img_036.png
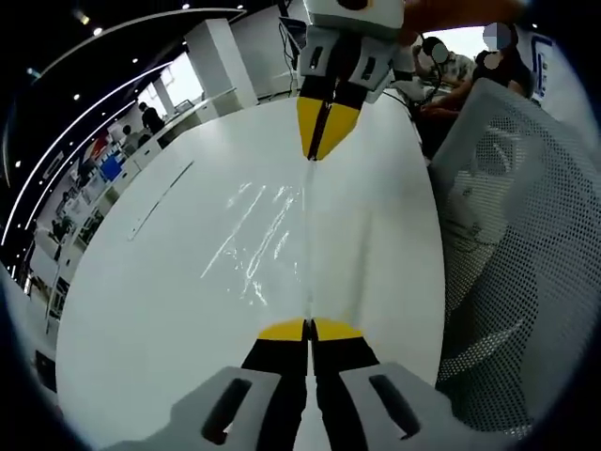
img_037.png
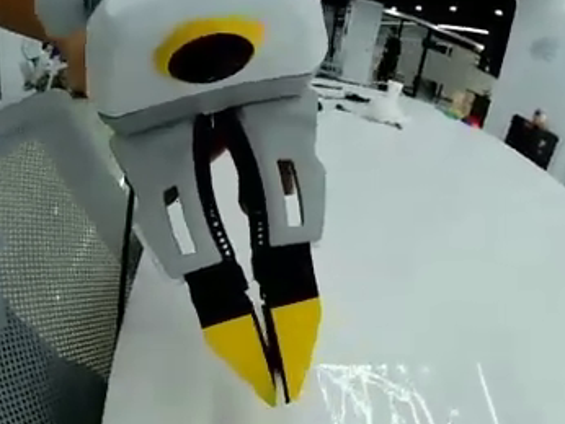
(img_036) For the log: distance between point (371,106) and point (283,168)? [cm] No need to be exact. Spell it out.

thirty-four centimetres

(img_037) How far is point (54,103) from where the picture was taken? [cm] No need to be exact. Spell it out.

twenty-four centimetres

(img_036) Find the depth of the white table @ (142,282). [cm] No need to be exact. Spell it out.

twenty-four centimetres

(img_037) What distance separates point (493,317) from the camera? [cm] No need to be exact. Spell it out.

twenty-six centimetres

